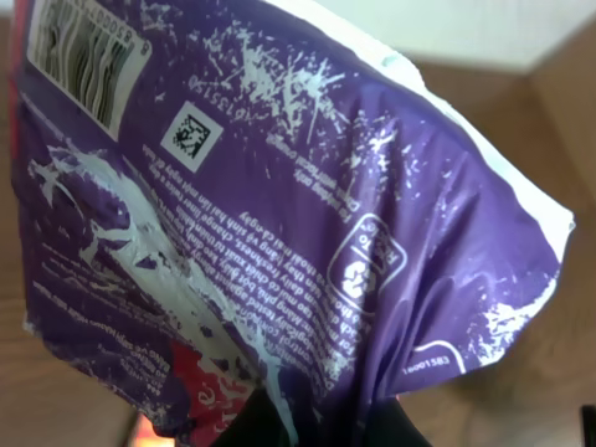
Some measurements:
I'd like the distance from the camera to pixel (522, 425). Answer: about 51 cm
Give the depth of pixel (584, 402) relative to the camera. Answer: about 57 cm
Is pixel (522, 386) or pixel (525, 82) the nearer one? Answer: pixel (522, 386)
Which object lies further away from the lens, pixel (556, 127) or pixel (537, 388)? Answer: pixel (556, 127)
